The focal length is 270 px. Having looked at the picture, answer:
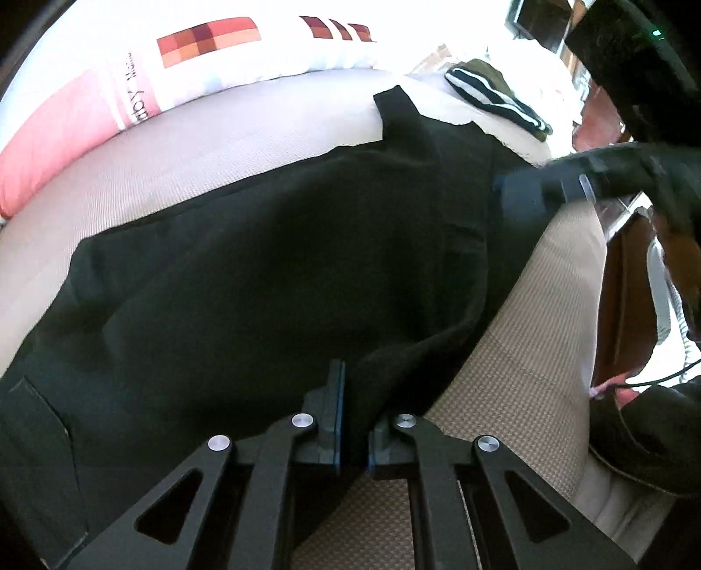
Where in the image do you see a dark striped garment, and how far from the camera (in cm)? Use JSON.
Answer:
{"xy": [495, 97], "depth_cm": 55.1}

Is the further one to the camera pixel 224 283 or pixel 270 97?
pixel 270 97

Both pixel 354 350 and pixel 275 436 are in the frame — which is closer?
pixel 275 436

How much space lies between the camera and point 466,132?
12.67 inches

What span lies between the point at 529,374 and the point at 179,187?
1.045ft

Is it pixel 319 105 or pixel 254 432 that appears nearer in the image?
pixel 254 432

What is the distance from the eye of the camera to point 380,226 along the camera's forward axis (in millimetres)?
180

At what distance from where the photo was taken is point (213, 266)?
0.492 feet

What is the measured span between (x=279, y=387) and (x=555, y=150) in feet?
3.042

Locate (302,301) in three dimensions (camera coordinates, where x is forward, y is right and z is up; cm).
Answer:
(14.8, -2.8, -0.2)

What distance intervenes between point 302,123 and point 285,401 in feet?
1.002

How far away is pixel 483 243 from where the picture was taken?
7.66 inches

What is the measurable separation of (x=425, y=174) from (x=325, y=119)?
0.550 ft

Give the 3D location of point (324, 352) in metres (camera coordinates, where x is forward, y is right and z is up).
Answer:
(0.136, -0.014, -0.028)

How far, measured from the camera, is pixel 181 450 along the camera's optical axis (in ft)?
0.335

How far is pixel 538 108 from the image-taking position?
588 mm

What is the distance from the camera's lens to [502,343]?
6.22 inches

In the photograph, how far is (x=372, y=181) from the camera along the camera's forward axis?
8.02 inches
